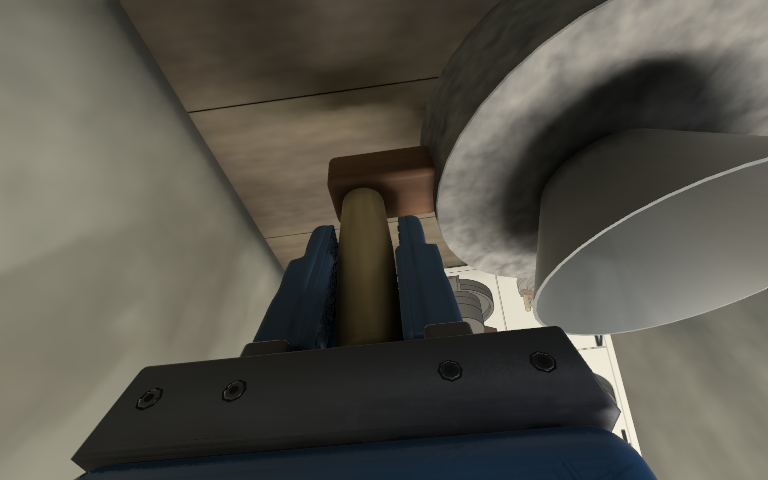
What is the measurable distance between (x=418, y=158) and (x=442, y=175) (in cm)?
2.2

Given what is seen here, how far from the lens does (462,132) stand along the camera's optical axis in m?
0.126

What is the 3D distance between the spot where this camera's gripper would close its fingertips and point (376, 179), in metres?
0.033

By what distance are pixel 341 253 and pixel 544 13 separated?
12.1 centimetres

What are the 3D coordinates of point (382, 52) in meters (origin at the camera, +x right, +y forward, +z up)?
(-0.001, 0.237, 0.149)

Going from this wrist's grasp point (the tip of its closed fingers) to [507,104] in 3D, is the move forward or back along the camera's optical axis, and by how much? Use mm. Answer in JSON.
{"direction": "back", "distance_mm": 35}

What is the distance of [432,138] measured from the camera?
158mm

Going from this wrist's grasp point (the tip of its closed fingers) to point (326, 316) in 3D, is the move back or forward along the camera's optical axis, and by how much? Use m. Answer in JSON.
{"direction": "back", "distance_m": 0.041}

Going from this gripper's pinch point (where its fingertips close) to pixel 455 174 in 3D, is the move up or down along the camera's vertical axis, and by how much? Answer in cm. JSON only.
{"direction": "up", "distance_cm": 3.3}

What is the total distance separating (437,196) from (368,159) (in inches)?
1.68

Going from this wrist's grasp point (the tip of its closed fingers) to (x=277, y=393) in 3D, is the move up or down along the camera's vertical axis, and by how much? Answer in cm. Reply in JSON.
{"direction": "down", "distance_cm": 2.8}

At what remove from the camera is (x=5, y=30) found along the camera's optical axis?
14.5 cm

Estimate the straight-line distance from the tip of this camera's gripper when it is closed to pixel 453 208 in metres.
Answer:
0.048

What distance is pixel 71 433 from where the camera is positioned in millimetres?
152

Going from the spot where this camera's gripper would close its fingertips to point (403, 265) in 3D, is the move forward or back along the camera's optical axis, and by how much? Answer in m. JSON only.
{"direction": "back", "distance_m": 0.044}

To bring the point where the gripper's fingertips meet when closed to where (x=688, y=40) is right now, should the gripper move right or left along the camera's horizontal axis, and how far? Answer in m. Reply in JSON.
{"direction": "right", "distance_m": 0.115}

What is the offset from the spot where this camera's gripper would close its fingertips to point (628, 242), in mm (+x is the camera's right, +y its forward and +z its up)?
(138, 7, 1)

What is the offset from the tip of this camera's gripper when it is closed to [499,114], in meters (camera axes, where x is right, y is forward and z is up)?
(0.054, -0.033, 0.053)

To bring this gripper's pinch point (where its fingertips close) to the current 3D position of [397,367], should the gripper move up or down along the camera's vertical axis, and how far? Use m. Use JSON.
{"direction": "down", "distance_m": 0.023}

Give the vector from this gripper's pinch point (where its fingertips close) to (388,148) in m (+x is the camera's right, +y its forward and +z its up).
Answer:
(0.012, 0.149, 0.095)
